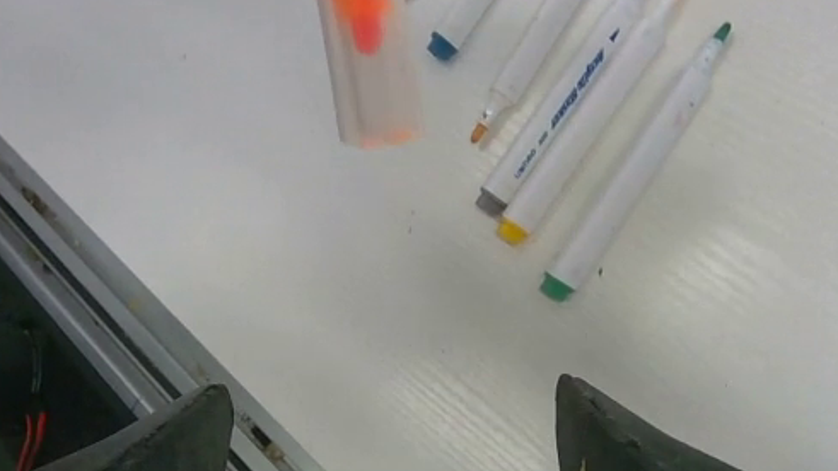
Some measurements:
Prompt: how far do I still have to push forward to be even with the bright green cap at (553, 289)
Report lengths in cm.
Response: 8.4

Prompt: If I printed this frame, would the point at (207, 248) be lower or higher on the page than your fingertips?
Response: higher

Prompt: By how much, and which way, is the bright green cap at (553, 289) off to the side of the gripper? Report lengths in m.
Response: right by 0.057

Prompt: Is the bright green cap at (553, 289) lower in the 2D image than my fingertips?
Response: no

